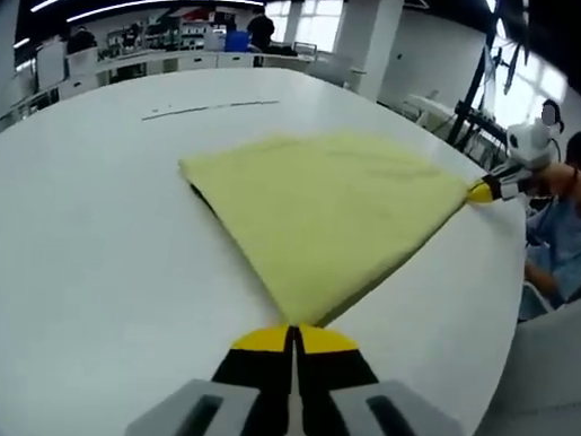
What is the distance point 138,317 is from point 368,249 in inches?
6.90

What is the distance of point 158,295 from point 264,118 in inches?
13.49

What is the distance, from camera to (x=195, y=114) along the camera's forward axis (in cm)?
36.5

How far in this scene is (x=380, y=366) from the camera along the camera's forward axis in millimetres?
115

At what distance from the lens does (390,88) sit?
426.0 centimetres

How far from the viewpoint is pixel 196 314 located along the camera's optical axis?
12.4cm

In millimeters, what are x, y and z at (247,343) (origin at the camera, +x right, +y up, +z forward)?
(-19, -54, 91)

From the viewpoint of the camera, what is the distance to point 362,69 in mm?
3504

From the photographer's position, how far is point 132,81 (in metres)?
0.610

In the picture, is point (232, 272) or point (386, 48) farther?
point (386, 48)

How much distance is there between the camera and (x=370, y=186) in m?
0.261

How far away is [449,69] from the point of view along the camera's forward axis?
122.88 inches

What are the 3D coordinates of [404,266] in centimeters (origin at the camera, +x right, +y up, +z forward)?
(9.6, -4.0, 18.1)

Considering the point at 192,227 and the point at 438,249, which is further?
the point at 438,249

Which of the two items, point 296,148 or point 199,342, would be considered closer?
point 199,342

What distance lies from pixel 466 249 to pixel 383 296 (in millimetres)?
147

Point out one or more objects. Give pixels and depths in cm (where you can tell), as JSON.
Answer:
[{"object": "white desk", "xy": [68, 254]}, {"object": "yellow garment", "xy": [327, 203], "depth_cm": 22.1}]

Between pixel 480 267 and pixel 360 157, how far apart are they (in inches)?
8.31
